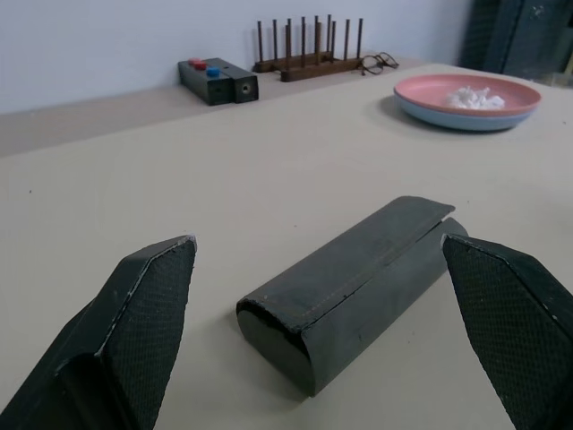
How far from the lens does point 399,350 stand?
0.631 ft

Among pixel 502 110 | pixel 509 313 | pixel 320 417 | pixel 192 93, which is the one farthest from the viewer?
pixel 192 93

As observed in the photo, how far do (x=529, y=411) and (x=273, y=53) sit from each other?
2.633ft

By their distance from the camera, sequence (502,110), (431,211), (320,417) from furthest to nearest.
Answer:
(502,110) → (431,211) → (320,417)

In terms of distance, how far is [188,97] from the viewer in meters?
0.619

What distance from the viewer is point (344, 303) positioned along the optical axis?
17.7cm

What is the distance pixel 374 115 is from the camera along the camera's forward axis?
523 millimetres

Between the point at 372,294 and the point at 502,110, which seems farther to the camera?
the point at 502,110

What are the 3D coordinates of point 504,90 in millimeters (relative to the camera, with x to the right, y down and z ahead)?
(329, -191, 537)

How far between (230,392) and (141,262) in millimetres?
125

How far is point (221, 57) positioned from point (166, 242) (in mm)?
715

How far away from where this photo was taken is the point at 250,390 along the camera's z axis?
0.174 m

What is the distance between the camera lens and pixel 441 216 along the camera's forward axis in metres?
0.240

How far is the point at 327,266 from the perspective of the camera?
19.6cm

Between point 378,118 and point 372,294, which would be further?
point 378,118

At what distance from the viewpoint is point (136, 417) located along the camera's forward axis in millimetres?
64

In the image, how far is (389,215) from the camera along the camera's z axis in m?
0.244

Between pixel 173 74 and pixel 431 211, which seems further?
pixel 173 74

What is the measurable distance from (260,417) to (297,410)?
0.018m

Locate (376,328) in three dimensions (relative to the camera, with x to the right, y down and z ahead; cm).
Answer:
(4.6, 6.0, 18.5)

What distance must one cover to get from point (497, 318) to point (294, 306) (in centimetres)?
10.6

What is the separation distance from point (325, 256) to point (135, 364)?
149 millimetres

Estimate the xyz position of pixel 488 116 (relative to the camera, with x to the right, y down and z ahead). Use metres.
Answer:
(0.246, -0.123, 0.435)
